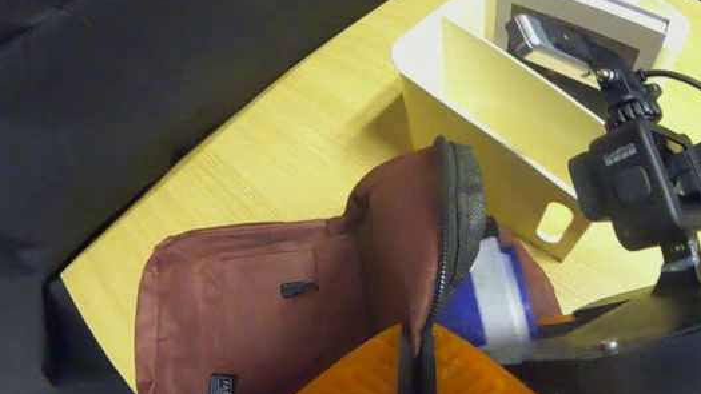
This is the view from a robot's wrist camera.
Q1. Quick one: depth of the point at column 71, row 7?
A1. 28.0 cm

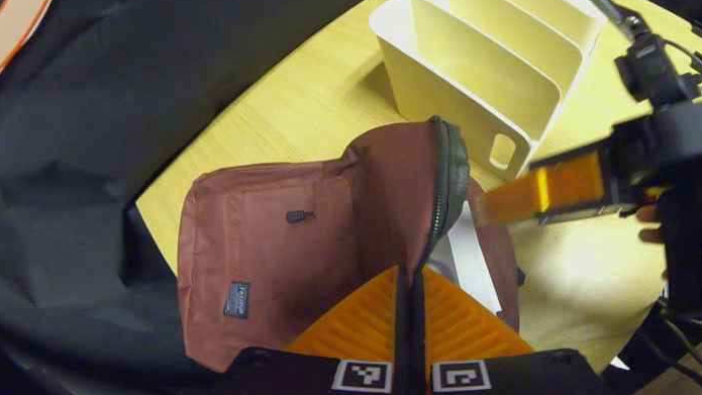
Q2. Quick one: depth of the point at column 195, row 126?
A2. 51.2 cm

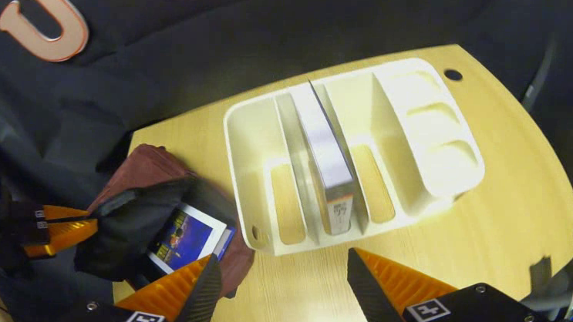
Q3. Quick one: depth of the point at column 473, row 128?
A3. 43.4 cm

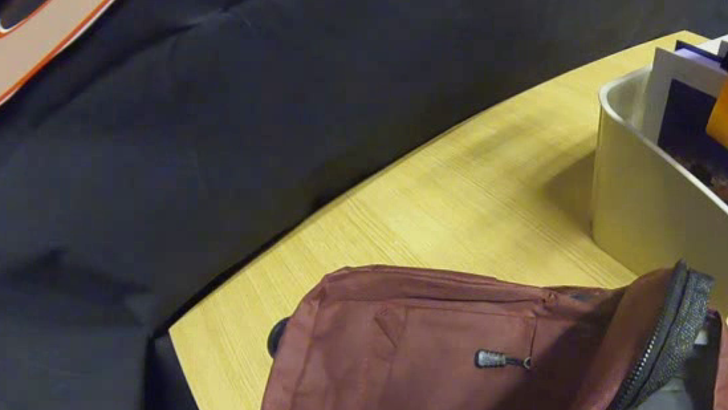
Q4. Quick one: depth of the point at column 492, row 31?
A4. 45.8 cm

